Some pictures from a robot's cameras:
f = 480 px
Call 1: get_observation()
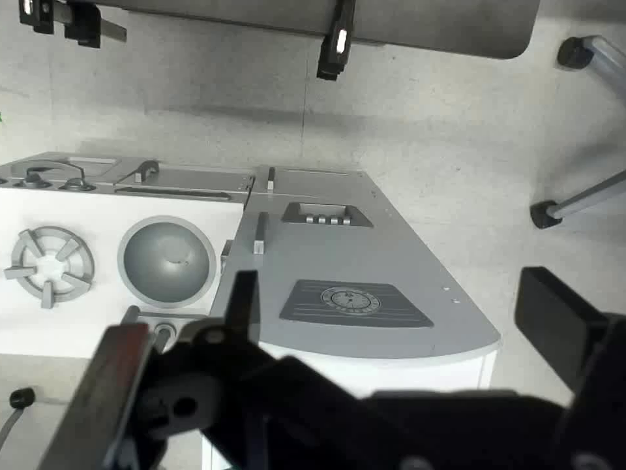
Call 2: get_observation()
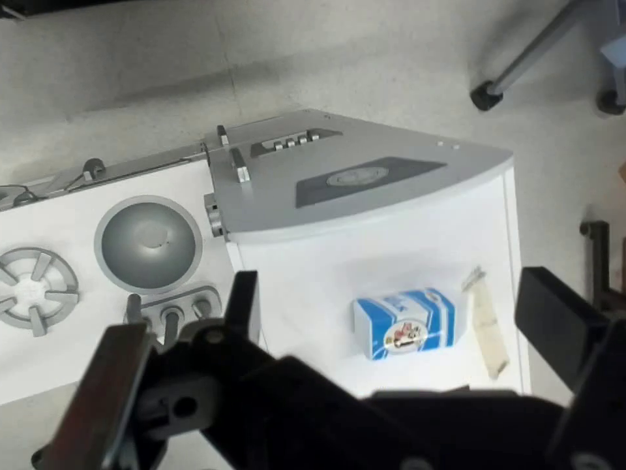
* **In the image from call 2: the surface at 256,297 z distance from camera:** 5.5 inches
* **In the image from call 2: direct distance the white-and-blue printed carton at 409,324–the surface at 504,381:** 6.1 inches
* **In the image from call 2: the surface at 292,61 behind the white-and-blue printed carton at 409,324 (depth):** 31.1 inches
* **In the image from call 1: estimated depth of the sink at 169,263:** 31.8 inches
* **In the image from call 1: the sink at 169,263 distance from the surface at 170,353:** 28.5 inches
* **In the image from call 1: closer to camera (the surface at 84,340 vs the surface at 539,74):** the surface at 84,340
